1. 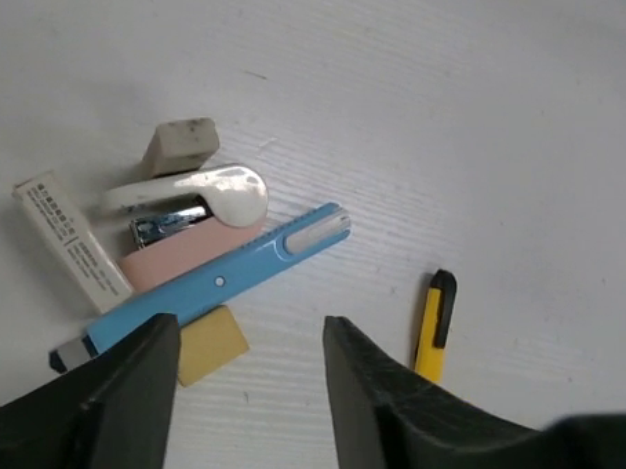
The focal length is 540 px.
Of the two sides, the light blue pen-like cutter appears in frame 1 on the left.
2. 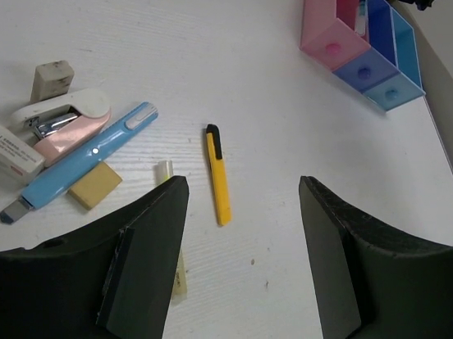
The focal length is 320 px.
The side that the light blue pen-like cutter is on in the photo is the left.
